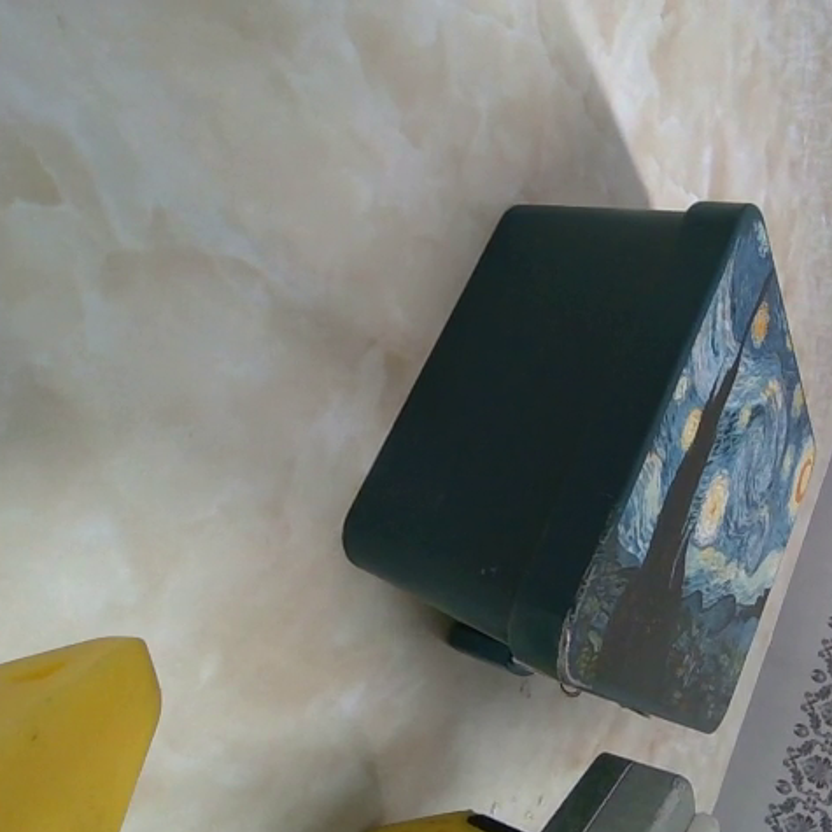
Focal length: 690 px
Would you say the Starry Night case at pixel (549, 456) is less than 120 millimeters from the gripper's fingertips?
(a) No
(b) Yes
b

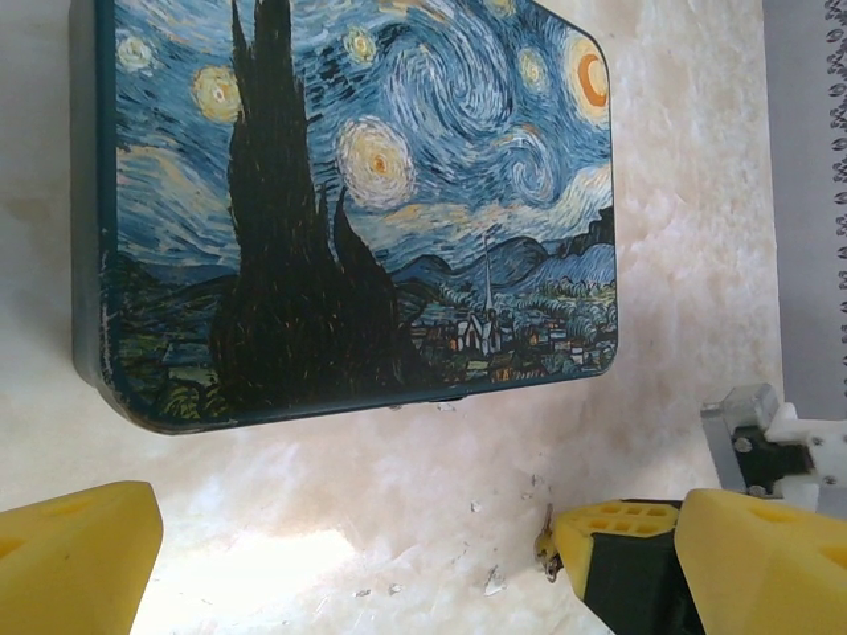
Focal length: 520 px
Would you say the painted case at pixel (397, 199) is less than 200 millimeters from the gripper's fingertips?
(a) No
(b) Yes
b

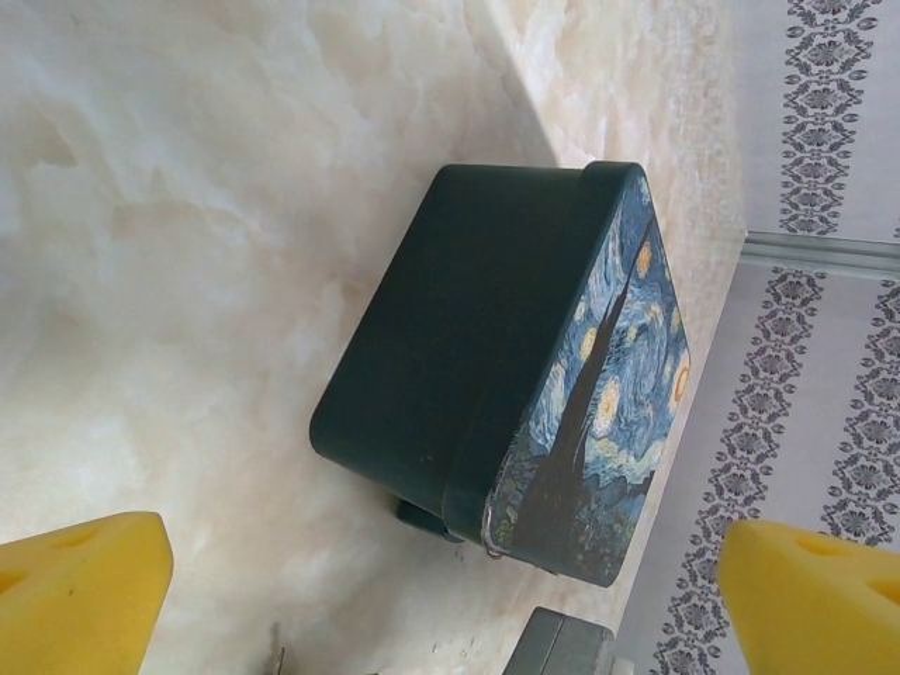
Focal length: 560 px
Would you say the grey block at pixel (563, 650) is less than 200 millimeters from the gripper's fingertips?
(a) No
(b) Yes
b

